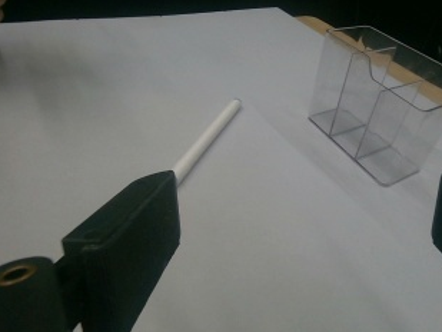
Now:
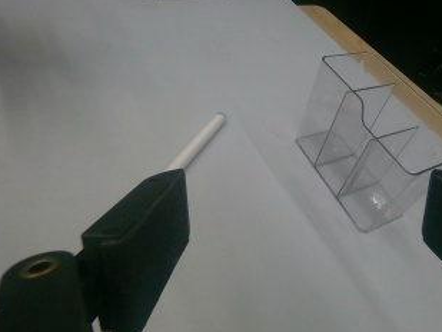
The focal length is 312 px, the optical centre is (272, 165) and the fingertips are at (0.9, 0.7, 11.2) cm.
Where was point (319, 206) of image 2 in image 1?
[340, 168]
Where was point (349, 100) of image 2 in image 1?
[357, 61]
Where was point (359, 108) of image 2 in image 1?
[367, 65]
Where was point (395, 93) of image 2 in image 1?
[397, 57]
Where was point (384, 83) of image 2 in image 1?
[385, 49]
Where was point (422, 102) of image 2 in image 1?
[423, 57]
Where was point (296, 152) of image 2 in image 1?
[310, 127]
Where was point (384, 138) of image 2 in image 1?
[394, 88]
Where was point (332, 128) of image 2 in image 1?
[340, 104]
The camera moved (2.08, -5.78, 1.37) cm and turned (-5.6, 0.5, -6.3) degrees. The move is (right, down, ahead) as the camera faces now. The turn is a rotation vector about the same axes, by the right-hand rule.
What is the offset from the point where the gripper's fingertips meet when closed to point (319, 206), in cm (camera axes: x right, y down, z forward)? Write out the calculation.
Same point in image 1: (340, 168)
Lens distortion: small
With the camera's turn undone = (340, 168) rotated by (5.6, -0.5, 6.3) degrees = (338, 145)
Shift in y = 145 − 206 = -61 px
Pixels from centre = 145 − 165 = -20 px
Depth = (focal length × move down − pixels from centre × move ahead) ÷ shift = (312 × (-5.78) − (-20) × 1.37) ÷ (-61) = (-1803.36 − (-27.4)) ÷ (-61) = -1775.96 ÷ (-61) = 29.1 cm
Right of the camera = (x − centre x) × depth ÷ focal length = (319 − 272) × 29.1 ÷ 312 = 4.4 cm
Down from the camera = (y − centre y) × depth ÷ focal length = (206 − 165) × 29.1 ÷ 312 = 3.8 cm
Offset = (right, down, depth) − fingertips = (4.4, 3.8, 29.1) − (0.9, 0.7, 11.2) = (3.5, 3.1, 17.9) cm
Between the fingers? no
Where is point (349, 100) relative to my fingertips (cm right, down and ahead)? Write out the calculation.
Same point in image 1: (357, 61)
Lens distortion: small
With the camera's turn undone = (357, 61) rotated by (5.6, -0.5, 6.3) degrees = (370, 37)
Shift in y = 37 − 100 = -63 px
Pixels from centre = 37 − 165 = -128 px
Depth = (focal length × move down − pixels from centre × move ahead) ÷ shift = (312 × (-5.78) − (-128) × 1.37) ÷ (-63) = (-1803.36 − (-175.36)) ÷ (-63) = -1628 ÷ (-63) = 25.8 cm
Right of the camera = (x − centre x) × depth ÷ focal length = (349 − 272) × 25.8 ÷ 312 = 6.4 cm
Down from the camera = (y − centre y) × depth ÷ focal length = (100 − 165) × 25.8 ÷ 312 = -5.4 cm
Offset = (right, down, depth) − fingertips = (6.4, -5.4, 25.8) − (0.9, 0.7, 11.2) = (5.5, -6.1, 14.6) cm
Between the fingers? no
